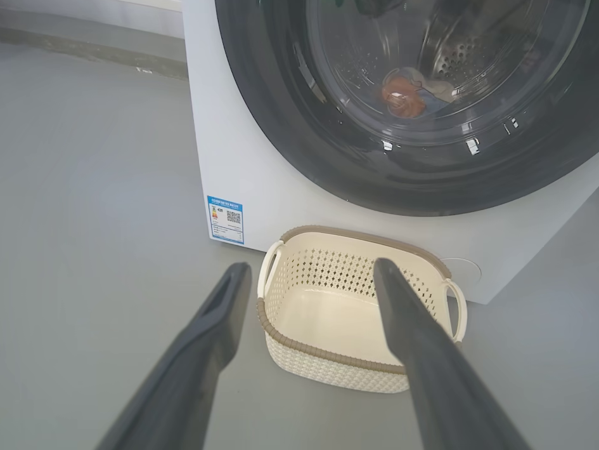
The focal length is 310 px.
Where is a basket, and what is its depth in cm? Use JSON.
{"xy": [316, 303], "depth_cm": 55.5}
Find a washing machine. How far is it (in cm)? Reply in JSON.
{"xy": [454, 76], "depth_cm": 37.1}
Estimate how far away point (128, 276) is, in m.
0.523
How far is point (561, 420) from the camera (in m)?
0.459
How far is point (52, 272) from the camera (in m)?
0.501
